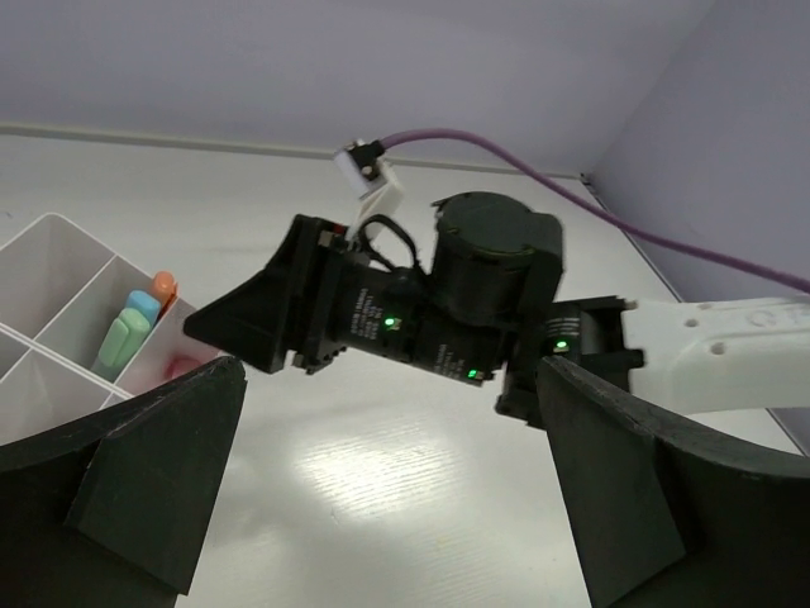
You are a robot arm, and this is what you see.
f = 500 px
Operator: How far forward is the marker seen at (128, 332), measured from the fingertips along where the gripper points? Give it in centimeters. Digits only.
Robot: 12.1
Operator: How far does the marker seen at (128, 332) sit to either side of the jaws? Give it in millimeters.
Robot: left by 187
